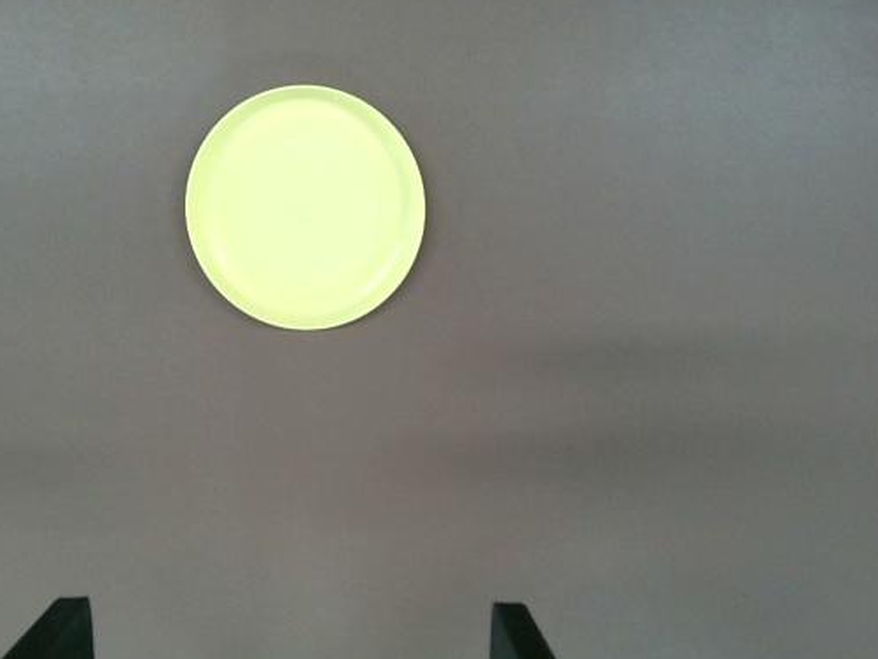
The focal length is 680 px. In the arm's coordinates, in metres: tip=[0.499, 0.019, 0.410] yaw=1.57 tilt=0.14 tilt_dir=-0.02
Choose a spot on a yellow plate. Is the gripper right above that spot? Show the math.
Yellow plate: pixel (306, 194)
Going straight down, the gripper lands at: (326, 324)
Error right in the picture ≈ -0.014 m
Error up in the picture ≈ 0.102 m
Picture right, in the arm's axes = (cos(yaw), sin(yaw)) = (cos(1.57), sin(1.57)) = (0.001, 1.000)
Picture up, in the arm's axes = (-sin(yaw), cos(yaw)) = (-1.000, 0.001)
Move = error right × picture right + error up × picture up = -0.014 × (0.001, 1.000) + 0.102 × (-1.000, 0.001) = (-0.102, -0.014) m
New position = tip + move = (0.499, 0.019) + (-0.102, -0.014) = (0.397, 0.005) m
Length of the move = √((-0.102)² + (-0.014)²) = 0.103 m
Lined up (within 0.02 m)? 0.103 ≥ 0.02, so no
